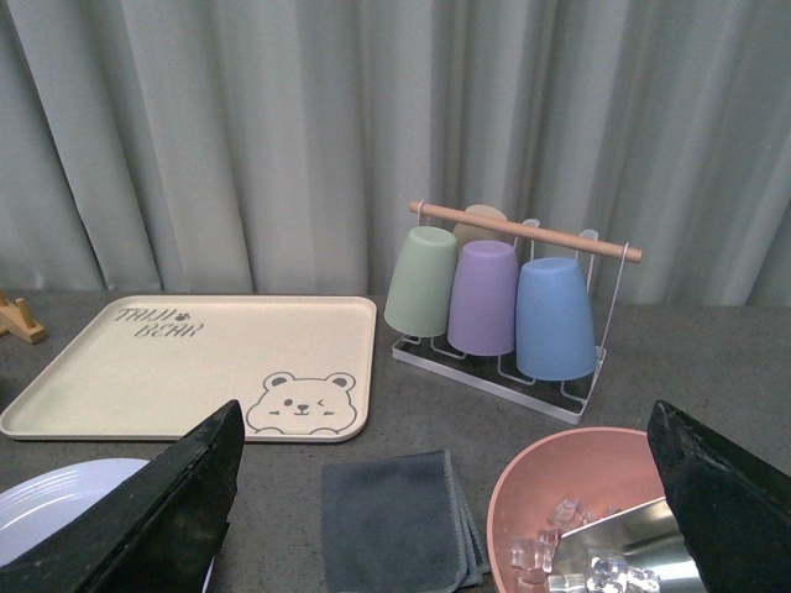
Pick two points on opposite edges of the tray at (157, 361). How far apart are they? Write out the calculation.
True size ≈ 38.4 cm
Edges: (47, 367), (370, 369)
Size in the image = √((370 - 47)² + (369 - 367)²) = 323 px
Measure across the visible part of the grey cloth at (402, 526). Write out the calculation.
True size ≈ 12.2 cm
Edges: (323, 537), (472, 518)
Size in the image = √((472 - 323)² + (537 - 518)²) = 150 px
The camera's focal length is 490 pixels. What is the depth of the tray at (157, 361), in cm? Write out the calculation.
Distance from the camera = focal length · true size / size in the image = 490 · 38.4 / 323 = 58.3 cm
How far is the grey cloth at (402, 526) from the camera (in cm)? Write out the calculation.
Distance from the camera = focal length · true size / size in the image = 490 · 12.2 / 150 = 39.9 cm
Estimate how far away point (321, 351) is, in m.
0.619
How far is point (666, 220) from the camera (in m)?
0.671
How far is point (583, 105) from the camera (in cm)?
62.0
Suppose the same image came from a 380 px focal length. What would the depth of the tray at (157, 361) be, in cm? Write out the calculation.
Distance from the camera = focal length · true size / size in the image = 380 · 38.4 / 323 = 45.2 cm
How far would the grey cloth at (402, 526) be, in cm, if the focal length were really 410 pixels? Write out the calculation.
Distance from the camera = focal length · true size / size in the image = 410 · 12.2 / 150 = 33.3 cm
